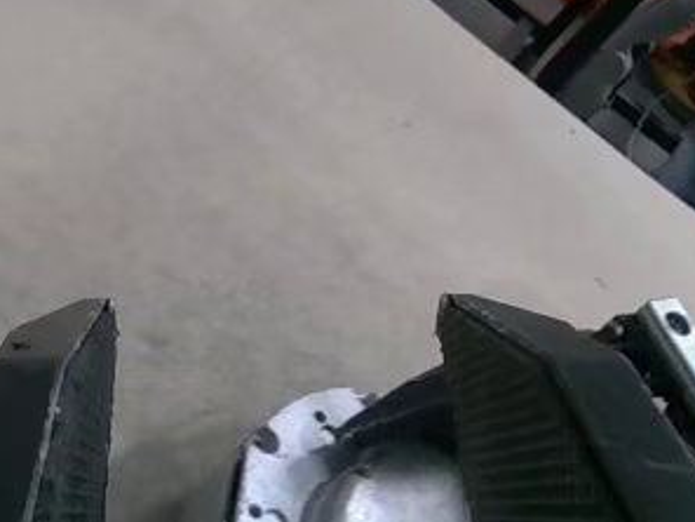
The camera sees the spot at 644,203 at a depth of 515 millimetres.
The photo places the spot at 247,271 at a depth of 283 millimetres.
In camera coordinates, the spot at 667,276 has a depth of 469 millimetres.
